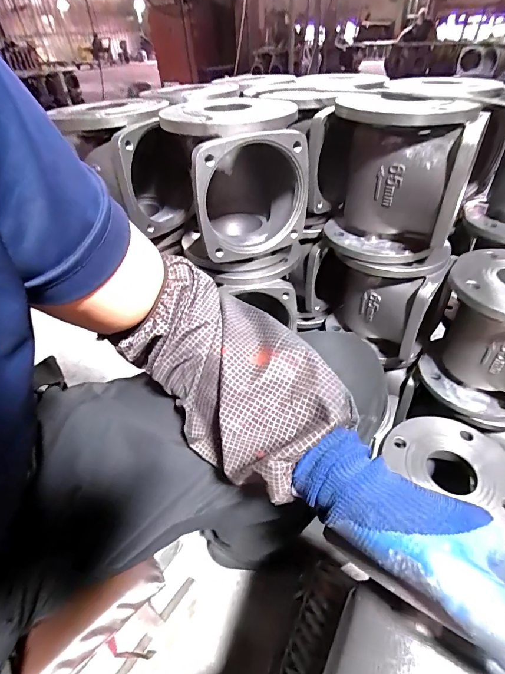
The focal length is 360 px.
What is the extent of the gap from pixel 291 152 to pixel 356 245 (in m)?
0.178

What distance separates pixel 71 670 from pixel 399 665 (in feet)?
1.009

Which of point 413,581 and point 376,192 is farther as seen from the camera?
point 376,192

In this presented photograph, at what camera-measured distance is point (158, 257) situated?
0.277 metres

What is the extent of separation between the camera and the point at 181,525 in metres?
0.341

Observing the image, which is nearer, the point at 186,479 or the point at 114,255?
the point at 114,255

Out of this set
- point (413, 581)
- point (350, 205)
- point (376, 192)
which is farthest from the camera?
point (350, 205)

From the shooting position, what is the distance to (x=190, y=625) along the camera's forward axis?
21.47 inches

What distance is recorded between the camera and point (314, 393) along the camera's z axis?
236mm

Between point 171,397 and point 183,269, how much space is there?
0.401 ft

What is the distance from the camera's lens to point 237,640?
0.527 metres

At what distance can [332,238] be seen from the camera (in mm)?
564

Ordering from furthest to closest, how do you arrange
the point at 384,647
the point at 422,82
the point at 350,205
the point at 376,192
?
the point at 422,82, the point at 350,205, the point at 376,192, the point at 384,647

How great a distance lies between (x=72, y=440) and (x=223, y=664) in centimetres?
42.8

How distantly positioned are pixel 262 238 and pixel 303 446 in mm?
361

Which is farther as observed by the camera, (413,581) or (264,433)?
(264,433)

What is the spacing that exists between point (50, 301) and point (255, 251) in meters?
0.318

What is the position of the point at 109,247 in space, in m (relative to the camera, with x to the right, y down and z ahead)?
(-0.088, -0.056, 0.223)

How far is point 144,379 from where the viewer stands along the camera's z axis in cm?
36.6

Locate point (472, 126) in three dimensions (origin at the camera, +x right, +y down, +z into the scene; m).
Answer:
(0.252, -0.241, 0.400)

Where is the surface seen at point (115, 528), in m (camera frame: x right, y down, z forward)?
(-0.115, 0.161, 0.309)

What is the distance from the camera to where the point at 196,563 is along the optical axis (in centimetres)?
60.7

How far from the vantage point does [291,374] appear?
0.837 feet
